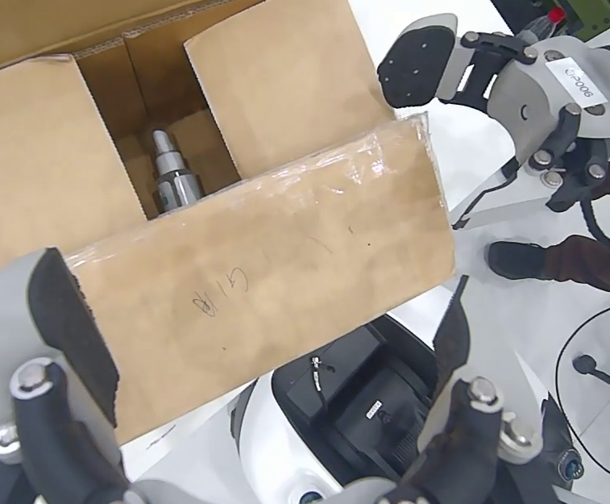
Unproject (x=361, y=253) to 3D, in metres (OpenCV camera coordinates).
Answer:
(0.038, 0.001, 0.265)

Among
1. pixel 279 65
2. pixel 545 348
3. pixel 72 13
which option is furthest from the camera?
pixel 545 348

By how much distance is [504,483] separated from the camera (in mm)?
80

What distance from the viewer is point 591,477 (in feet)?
4.178

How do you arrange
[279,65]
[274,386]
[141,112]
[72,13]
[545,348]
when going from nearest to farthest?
[72,13] < [279,65] < [141,112] < [274,386] < [545,348]

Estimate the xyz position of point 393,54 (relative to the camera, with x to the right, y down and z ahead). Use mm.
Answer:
(54, -121, 242)

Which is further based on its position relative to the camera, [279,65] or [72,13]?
[279,65]

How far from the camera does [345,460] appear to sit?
77.2 centimetres

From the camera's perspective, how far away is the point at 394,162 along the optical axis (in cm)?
26.8

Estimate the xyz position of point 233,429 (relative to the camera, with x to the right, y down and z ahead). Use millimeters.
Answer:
(-169, 420, 888)

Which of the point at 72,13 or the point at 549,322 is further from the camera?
the point at 549,322

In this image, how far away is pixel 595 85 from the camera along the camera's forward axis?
21.4 centimetres

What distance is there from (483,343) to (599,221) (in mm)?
1538

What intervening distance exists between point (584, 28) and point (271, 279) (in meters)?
0.945

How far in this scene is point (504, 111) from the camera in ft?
0.793

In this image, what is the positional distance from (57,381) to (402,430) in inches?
33.36

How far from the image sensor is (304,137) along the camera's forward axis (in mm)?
282

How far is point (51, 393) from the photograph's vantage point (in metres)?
0.065

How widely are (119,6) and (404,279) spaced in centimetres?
25.0

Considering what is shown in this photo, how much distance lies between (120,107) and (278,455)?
24.45 inches

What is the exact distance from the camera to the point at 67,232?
21.7cm

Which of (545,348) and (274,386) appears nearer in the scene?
(274,386)
